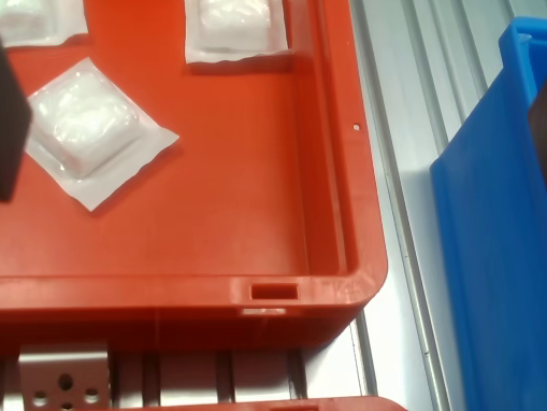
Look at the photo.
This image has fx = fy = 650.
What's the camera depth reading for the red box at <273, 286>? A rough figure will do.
30 cm
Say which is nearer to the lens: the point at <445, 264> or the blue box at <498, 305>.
The blue box at <498, 305>
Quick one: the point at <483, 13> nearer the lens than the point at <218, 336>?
No
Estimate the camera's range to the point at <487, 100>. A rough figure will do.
36 cm
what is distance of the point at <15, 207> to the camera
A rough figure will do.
38 cm
